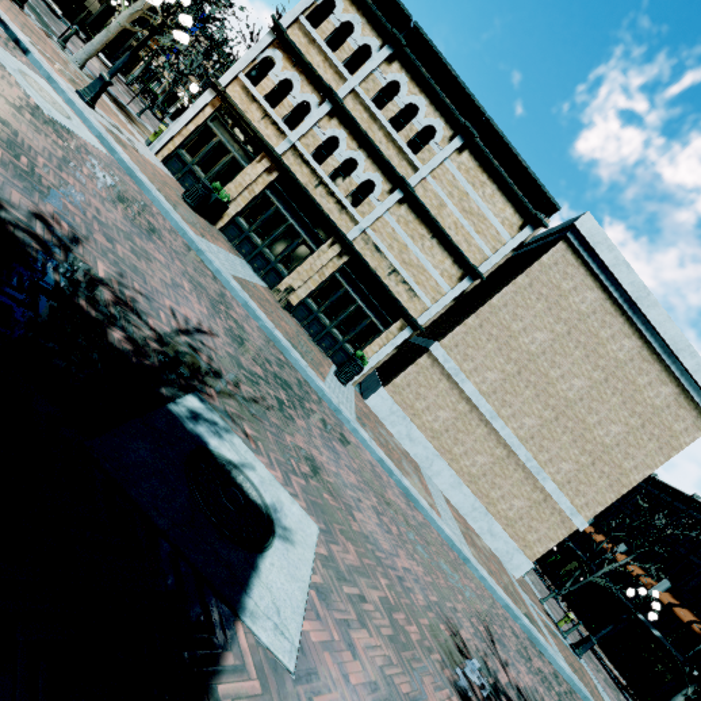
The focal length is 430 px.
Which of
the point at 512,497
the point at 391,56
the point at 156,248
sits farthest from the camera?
the point at 512,497

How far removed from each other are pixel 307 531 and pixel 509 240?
14362 mm

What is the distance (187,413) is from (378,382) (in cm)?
1405

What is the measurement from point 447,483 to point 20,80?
16.4 m

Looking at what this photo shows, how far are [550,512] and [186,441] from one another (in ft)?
55.4

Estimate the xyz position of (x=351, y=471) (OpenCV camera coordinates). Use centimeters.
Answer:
(0, 222, 781)

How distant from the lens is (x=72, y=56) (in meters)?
15.0

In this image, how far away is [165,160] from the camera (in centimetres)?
1605

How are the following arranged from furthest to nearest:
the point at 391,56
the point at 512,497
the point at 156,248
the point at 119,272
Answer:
the point at 512,497 > the point at 391,56 > the point at 156,248 > the point at 119,272

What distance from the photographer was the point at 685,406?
16.5 m

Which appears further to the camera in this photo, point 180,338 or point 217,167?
point 217,167

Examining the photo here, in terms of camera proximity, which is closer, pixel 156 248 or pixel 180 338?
pixel 180 338

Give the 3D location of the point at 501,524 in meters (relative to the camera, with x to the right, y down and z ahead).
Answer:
(5.92, 6.86, 16.82)

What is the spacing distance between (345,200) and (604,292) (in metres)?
10.0

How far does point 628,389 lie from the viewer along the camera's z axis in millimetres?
16422

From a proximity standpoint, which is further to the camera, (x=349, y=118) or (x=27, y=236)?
(x=349, y=118)

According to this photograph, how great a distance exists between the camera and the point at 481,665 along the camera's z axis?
20.1 feet

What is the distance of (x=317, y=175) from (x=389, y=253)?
381 centimetres

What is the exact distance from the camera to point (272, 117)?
15725 millimetres

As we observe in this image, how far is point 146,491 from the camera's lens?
9.39ft

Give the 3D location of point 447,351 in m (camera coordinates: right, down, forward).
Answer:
(3.62, 0.05, 16.36)

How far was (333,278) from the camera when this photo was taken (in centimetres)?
1637

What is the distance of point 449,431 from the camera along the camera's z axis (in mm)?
16585
